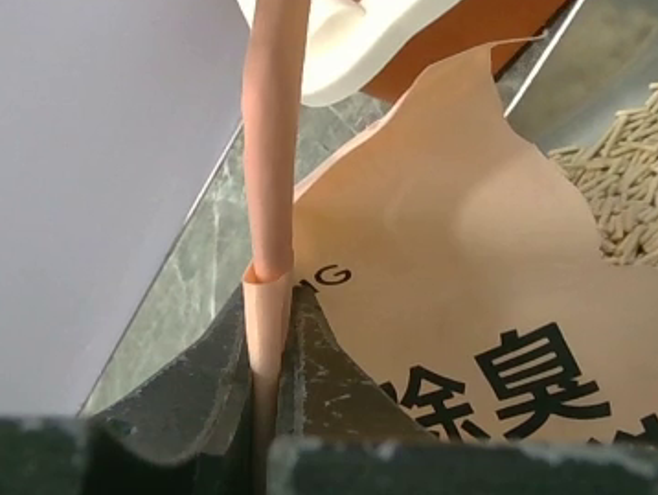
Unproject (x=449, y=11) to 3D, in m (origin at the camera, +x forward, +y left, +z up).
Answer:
(0.387, -0.065, 0.128)

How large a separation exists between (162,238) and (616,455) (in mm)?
716

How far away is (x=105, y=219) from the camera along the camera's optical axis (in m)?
0.692

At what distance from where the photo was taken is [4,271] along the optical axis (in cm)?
66.2

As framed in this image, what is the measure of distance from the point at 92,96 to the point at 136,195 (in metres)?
0.107

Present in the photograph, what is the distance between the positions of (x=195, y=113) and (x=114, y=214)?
0.414ft

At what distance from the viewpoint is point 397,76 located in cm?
41.4

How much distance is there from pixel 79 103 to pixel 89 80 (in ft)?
0.076

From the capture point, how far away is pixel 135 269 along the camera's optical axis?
72.7cm

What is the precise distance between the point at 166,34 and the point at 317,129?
7.48 inches

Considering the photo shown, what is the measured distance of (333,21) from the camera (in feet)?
1.221

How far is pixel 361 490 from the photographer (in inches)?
1.30

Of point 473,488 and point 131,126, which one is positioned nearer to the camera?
point 473,488

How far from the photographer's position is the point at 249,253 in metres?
0.587

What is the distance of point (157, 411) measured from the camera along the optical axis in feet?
0.268

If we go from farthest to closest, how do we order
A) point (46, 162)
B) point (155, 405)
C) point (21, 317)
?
point (21, 317) → point (46, 162) → point (155, 405)

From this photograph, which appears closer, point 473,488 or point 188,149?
point 473,488

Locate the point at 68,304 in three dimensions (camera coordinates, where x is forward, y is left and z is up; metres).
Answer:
(0.706, 0.257, -0.056)

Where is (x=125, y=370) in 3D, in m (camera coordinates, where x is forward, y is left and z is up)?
(0.674, 0.190, -0.115)

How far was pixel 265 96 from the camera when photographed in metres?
0.094

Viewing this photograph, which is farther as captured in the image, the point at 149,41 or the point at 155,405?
the point at 149,41

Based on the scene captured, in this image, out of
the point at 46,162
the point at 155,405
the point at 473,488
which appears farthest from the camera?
the point at 46,162

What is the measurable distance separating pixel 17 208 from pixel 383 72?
0.402 m
